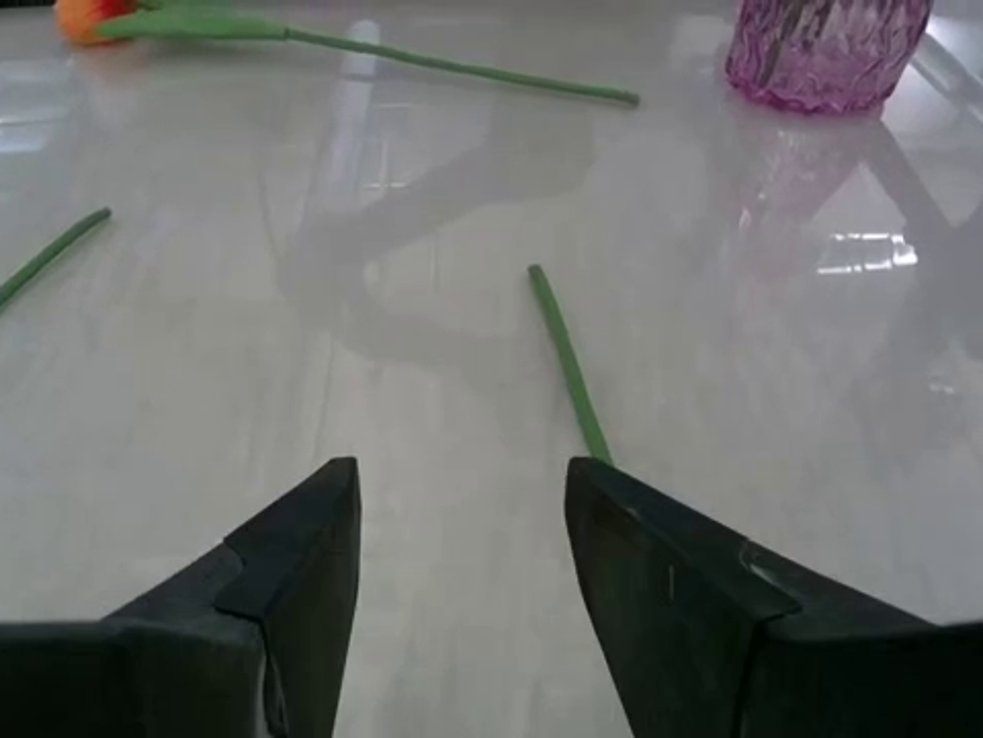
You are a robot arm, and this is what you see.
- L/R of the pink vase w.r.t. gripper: Right
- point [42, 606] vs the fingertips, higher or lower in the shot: Lower
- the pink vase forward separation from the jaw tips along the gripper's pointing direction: 19cm
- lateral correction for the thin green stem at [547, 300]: Right
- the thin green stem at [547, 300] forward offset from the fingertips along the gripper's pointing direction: 11cm
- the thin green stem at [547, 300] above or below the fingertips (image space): Above
